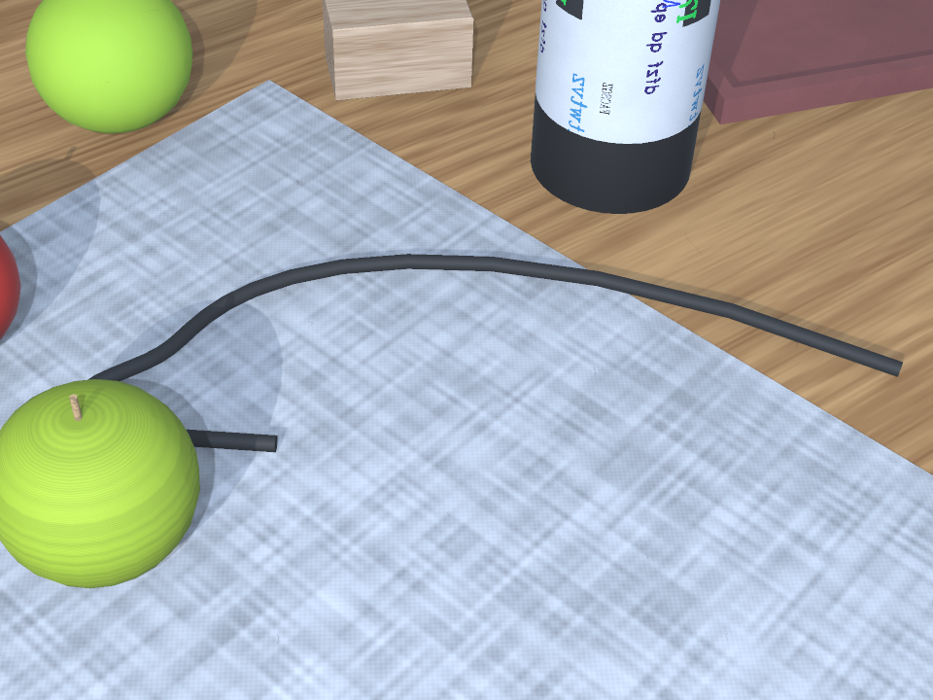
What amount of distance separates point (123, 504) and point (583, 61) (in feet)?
0.899

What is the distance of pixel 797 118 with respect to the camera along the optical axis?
727mm

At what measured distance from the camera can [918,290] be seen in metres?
0.641

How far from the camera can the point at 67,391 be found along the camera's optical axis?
0.497 meters

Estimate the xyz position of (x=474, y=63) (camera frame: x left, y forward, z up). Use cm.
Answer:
(-0.4, 75.2, 14.6)

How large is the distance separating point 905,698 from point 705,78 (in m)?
0.283

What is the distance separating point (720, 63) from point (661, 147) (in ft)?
0.413

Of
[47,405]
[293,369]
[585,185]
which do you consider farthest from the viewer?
[585,185]

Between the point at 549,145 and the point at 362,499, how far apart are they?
0.202m

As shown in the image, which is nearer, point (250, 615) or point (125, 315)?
point (250, 615)

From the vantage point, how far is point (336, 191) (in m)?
0.677

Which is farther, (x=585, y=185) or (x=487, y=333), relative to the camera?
(x=585, y=185)

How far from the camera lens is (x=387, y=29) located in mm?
703

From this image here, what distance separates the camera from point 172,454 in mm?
494

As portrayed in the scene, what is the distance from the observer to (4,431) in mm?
495

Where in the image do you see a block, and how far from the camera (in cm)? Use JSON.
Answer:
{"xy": [397, 46], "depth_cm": 71.1}

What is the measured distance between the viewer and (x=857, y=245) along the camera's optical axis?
2.168 ft

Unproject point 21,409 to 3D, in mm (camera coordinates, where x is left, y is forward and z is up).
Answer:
(150, 497, -20)
